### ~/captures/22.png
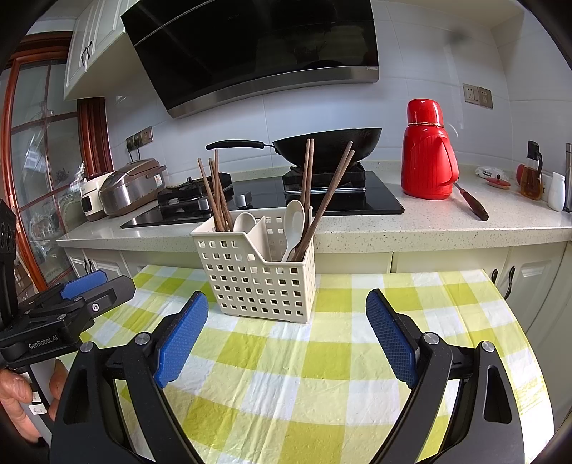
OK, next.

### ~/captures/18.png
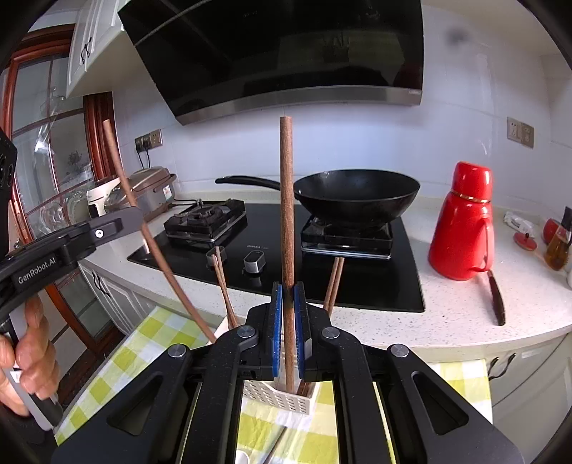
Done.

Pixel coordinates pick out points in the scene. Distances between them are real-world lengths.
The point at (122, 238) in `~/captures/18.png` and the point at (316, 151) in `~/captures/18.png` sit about 854 mm from each other.
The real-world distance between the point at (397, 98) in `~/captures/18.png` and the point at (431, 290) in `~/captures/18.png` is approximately 548 mm.
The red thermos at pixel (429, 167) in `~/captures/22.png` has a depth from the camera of 399 mm.
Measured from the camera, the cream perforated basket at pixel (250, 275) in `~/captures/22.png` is 276 mm away.
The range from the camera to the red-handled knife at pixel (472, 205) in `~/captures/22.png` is 339 mm.
